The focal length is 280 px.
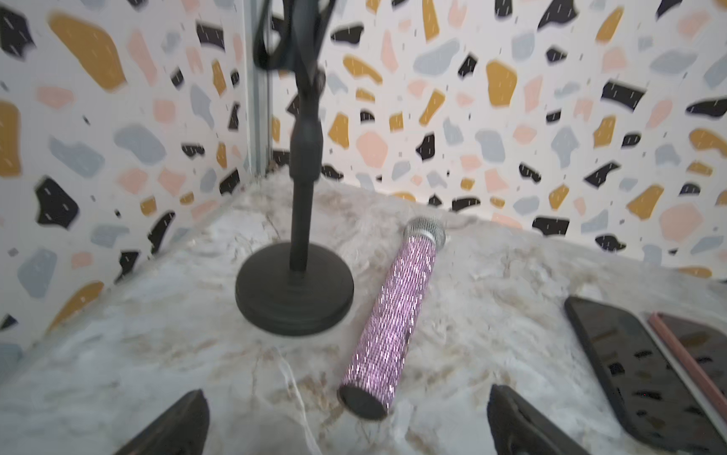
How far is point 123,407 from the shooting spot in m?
0.169

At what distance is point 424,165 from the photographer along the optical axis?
505mm

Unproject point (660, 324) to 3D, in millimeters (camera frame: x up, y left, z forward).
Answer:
(-96, -313, 313)

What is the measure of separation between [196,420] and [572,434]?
0.255 meters

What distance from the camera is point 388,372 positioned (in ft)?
0.603

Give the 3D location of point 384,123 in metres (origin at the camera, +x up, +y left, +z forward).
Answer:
(0.159, -0.034, 0.484)

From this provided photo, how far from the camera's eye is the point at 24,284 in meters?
0.216

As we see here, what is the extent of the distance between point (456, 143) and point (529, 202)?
159 mm

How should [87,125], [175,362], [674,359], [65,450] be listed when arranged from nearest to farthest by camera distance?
[65,450]
[175,362]
[87,125]
[674,359]

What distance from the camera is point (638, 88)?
0.412m

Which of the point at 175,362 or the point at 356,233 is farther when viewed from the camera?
the point at 356,233

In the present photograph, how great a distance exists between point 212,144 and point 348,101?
0.722 feet

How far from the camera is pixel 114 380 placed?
0.181m

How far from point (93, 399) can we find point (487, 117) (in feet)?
1.740

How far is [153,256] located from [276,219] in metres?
0.159

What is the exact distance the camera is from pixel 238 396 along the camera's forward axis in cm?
18.6

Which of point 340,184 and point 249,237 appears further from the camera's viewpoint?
point 340,184

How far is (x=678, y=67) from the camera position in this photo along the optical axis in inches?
15.64

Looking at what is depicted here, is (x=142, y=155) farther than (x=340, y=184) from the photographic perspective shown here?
No

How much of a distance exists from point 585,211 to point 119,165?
0.652 meters

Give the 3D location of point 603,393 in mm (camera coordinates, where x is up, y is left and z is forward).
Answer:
(-130, -201, 242)

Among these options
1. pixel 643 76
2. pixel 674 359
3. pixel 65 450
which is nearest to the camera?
pixel 65 450

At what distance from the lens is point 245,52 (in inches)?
17.41
